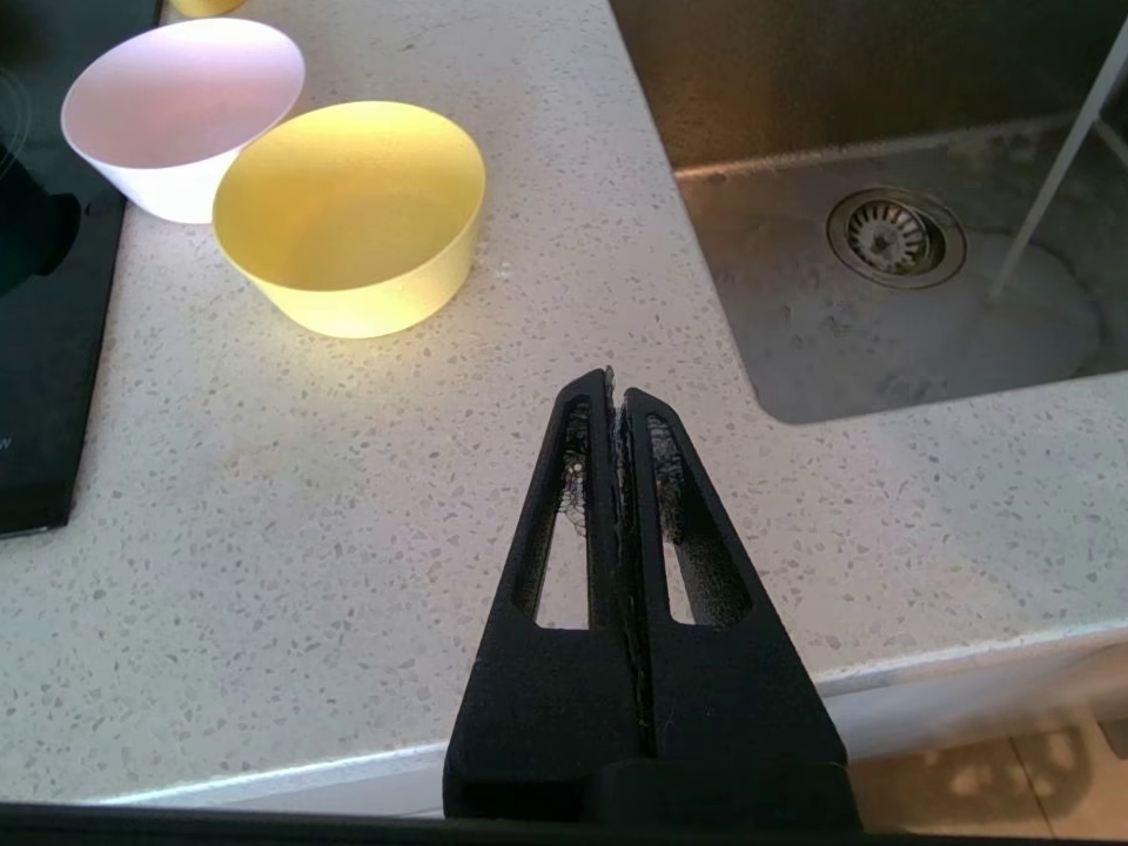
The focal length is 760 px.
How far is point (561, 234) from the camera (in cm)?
38.4
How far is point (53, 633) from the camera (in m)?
0.289
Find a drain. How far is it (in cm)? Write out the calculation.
Pixel: (895, 236)
Endpoints: (829, 216), (962, 260)
Apparent size = √((962 − 829)² + (260 − 216)²) = 140 px
Actual size ≈ 11.5 cm
Depth = focal length × actual size ÷ apparent size = 760 × 11.5 ÷ 140 = 62.4 cm
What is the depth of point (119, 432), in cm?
33.5
